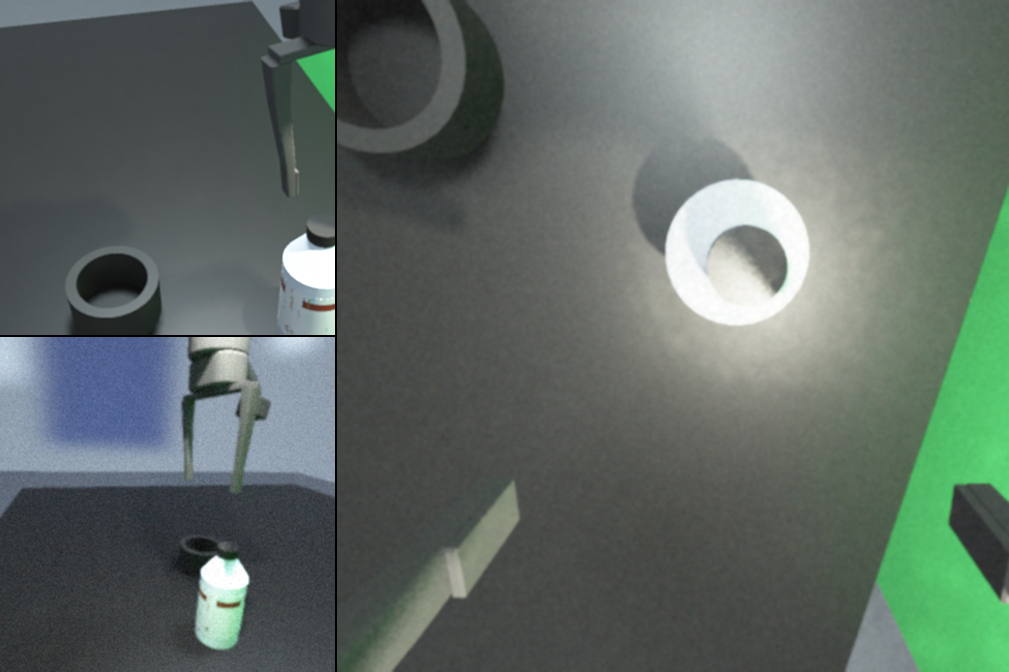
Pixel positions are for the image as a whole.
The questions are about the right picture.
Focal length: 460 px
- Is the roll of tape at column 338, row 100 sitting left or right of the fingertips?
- Easy: left.
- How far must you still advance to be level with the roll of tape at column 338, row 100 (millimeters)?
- About 193 mm.
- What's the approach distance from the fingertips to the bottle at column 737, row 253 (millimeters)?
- About 87 mm.
